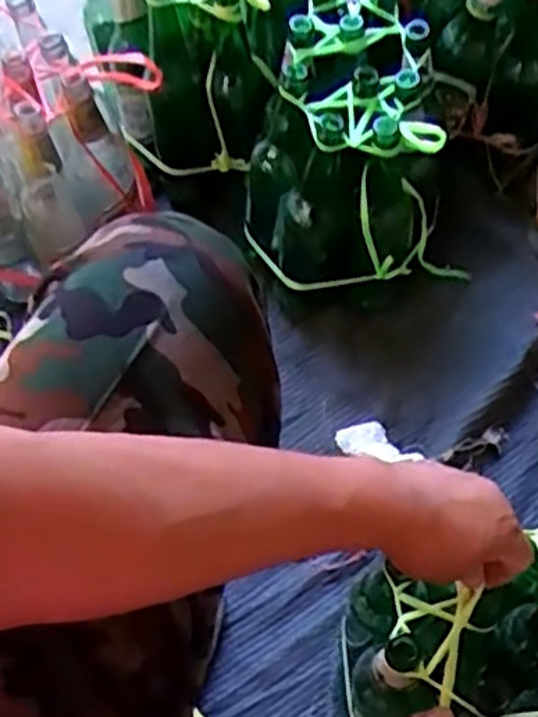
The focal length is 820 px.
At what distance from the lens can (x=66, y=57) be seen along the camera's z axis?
36.95 inches

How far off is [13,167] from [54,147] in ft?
0.323

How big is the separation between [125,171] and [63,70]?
0.122 m

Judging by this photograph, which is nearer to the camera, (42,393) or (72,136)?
(42,393)

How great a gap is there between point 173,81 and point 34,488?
0.735m

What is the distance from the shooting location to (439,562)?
493mm

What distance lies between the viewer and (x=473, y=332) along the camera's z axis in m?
0.988

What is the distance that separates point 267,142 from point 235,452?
1.816 ft

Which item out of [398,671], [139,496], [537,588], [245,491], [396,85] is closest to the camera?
[139,496]

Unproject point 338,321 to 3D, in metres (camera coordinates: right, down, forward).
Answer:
(0.086, -0.042, 1.017)

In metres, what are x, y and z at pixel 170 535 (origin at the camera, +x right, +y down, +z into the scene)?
(-0.047, 0.085, 0.383)

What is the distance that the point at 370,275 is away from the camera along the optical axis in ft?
3.128

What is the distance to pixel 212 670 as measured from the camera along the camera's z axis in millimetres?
802

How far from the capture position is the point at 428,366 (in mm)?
971

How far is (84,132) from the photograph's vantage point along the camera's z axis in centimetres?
92.9

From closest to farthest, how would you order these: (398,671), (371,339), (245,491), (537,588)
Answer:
(245,491) < (398,671) < (537,588) < (371,339)

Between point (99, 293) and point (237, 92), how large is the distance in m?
0.658

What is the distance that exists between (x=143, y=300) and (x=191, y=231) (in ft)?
0.188

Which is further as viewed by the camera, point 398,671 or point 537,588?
point 537,588

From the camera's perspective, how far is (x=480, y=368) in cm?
94.7

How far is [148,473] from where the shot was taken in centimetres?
39.2

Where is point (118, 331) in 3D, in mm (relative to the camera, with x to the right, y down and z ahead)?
(-81, -13, 460)
